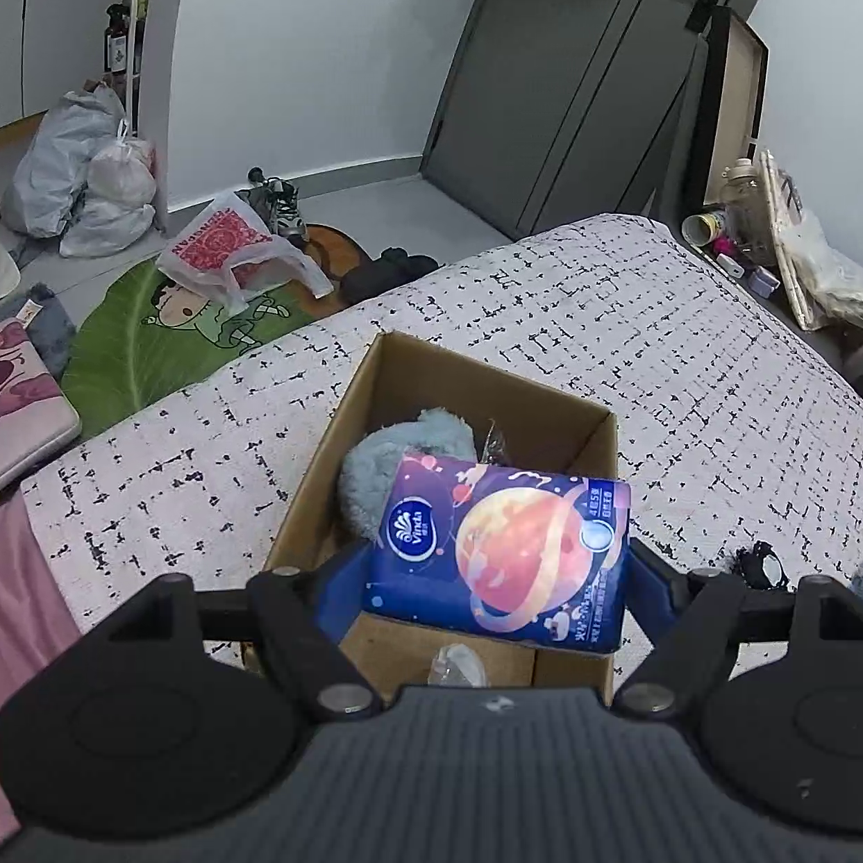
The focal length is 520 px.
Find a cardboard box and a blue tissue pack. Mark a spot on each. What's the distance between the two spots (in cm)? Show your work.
Cardboard box: at (550, 428), depth ≈ 33.2 cm
Blue tissue pack: at (485, 550), depth ≈ 12.7 cm
Offset across the image ≈ 4.7 cm
Depth offset = 33.2 − 12.7 = 20.5 cm
Total distance = √(offset across the image² + depth offset²) = √(4.7² + 20.5²) = 21.0 cm
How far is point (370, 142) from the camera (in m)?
1.402
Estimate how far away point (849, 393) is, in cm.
64.2
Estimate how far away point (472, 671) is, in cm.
24.0
